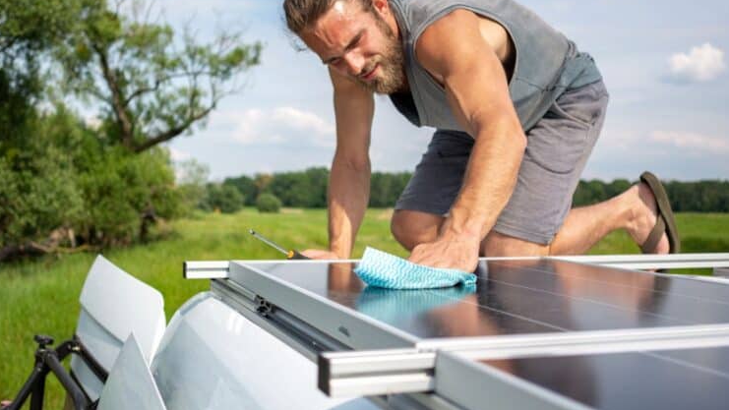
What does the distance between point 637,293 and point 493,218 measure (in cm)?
69

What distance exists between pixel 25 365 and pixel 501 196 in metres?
5.58

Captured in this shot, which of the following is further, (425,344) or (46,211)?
(46,211)

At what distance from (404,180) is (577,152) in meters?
9.58

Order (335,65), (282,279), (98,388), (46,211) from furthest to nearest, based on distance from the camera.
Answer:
(46,211) → (335,65) → (98,388) → (282,279)

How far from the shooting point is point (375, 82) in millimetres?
3213

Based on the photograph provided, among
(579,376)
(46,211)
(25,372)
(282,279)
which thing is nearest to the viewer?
(579,376)

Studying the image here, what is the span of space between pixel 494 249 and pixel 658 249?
2.97ft

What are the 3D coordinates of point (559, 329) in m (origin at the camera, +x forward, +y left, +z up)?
(1.10, -0.28, -0.18)

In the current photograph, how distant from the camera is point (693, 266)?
7.85 ft

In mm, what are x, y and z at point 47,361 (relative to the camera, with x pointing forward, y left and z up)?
(2108, 865, -428)

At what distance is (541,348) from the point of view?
1.01 m

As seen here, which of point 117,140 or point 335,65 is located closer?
point 335,65

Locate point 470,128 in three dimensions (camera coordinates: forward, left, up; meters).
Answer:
(2.62, -0.36, 0.26)

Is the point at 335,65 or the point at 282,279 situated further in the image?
the point at 335,65

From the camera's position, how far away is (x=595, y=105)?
384 cm

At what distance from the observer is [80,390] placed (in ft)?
5.74

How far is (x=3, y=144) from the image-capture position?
41.9 feet

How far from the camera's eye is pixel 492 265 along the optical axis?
6.97 feet

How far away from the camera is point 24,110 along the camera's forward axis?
13.2 metres

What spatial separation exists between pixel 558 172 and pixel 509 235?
0.41 m

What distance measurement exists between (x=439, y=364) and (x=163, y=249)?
46.5ft

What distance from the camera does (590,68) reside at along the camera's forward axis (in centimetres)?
393
